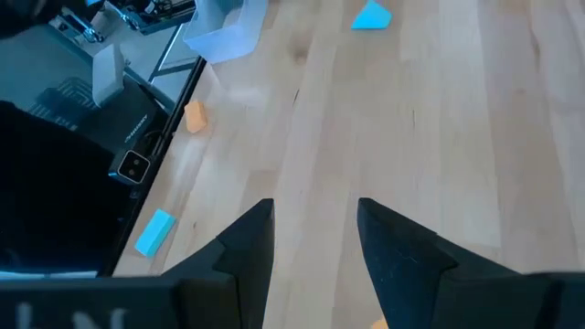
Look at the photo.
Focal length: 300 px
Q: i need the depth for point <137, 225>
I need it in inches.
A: ~17.8 in
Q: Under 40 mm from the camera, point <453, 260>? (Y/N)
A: N
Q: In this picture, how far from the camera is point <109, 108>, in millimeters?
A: ~1048 mm
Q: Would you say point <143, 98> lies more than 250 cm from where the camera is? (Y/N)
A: N
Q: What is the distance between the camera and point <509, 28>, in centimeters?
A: ~35.1 cm
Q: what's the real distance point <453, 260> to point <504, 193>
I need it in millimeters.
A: ~263 mm
